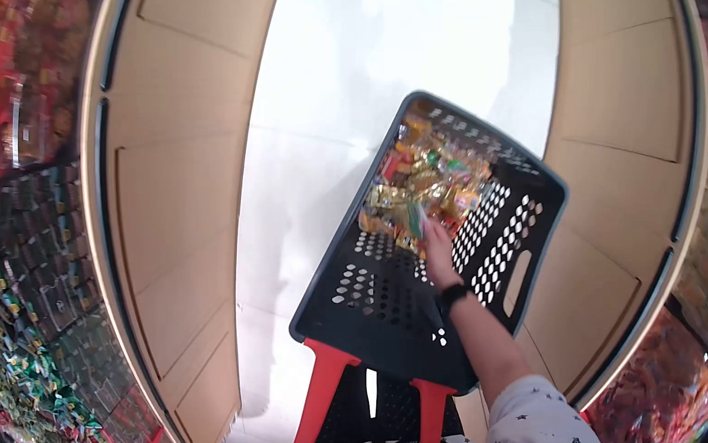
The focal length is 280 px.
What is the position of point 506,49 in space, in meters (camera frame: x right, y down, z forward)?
(0.562, -0.610, 0.763)

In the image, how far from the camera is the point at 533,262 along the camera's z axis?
0.460m

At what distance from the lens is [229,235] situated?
103.4 centimetres

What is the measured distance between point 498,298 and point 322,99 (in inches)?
31.31

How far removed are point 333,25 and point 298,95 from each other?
0.288 m

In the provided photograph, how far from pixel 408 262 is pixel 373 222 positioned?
0.538ft

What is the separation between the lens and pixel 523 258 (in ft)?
1.618

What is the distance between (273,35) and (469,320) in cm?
104.8

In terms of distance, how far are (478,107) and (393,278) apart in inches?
25.92

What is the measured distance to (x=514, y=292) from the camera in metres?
0.477

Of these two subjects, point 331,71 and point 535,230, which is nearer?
point 535,230

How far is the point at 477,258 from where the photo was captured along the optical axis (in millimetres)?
676

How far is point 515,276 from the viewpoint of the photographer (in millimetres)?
497

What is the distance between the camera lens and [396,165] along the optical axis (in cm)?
81.9

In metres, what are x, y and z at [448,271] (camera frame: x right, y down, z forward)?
(0.165, 0.088, 0.468)

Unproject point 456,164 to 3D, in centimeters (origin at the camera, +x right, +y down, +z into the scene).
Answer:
(28.9, -15.8, 74.4)

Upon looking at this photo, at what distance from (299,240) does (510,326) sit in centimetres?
79.8

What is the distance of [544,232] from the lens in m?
0.461

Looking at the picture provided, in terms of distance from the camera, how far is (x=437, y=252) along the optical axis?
1.661ft
